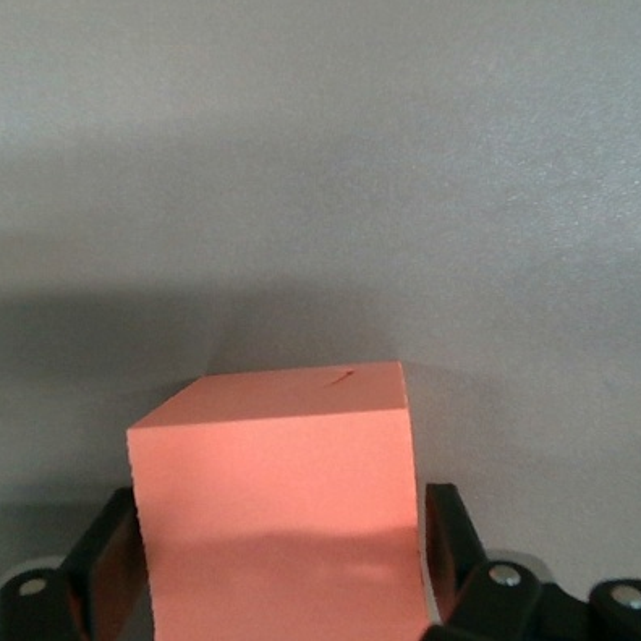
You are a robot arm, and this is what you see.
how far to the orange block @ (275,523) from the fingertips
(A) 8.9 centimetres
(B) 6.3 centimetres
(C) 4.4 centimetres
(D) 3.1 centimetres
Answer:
(D)
